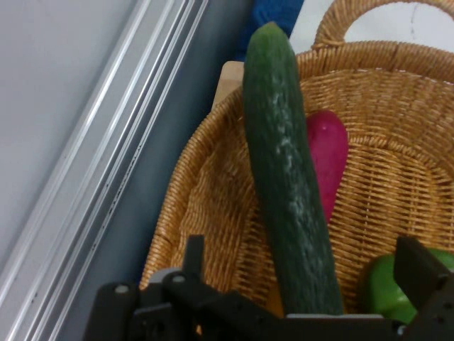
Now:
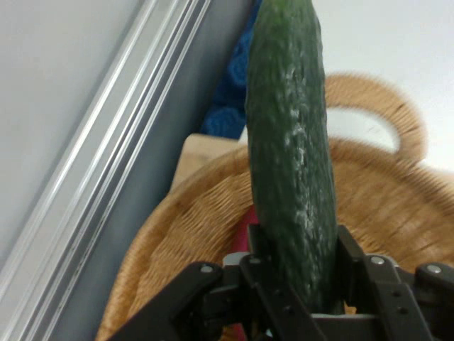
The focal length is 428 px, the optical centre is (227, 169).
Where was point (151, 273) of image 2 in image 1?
[199, 189]
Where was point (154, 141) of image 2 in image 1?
[181, 85]
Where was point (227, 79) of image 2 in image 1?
[253, 23]
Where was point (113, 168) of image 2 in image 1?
[143, 107]
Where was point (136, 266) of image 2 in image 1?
[186, 178]
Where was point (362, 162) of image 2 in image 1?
[423, 68]
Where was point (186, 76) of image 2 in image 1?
[212, 18]
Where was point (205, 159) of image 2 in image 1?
hidden
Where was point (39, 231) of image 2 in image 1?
[72, 169]
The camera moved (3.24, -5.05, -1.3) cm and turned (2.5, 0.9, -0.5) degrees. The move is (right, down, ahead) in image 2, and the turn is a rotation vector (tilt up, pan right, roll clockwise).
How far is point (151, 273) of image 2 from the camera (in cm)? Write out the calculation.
Match in image 1: (199, 189)
Lens distortion: small
With the camera's turn undone = (199, 189) rotated by (-2.5, -0.9, 0.5) degrees = (192, 208)
Disparity in y = 208 - 273 = -65 px
Pixels from centre = 208 - 169 = 39 px
Depth = (focal length * move down - pixels from centre * move ahead) / disparity = (428 * (-5.05) - 39 * (-1.3)) / (-65) = (-2161.4 - (-50.7)) / (-65) = -2110.7 / (-65) = 32.5 cm
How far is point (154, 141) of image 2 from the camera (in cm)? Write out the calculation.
Match in image 1: (181, 85)
Lens distortion: small
With the camera's turn undone = (181, 85) rotated by (-2.5, -0.9, 0.5) degrees = (175, 104)
Disparity in y = 104 - 141 = -37 px
Pixels from centre = 104 - 169 = -65 px
Depth = (focal length * move down - pixels from centre * move ahead) / disparity = (428 * (-5.05) - (-65) * (-1.3)) / (-37) = (-2161.4 - 84.5) / (-37) = -2245.9 / (-37) = 60.7 cm
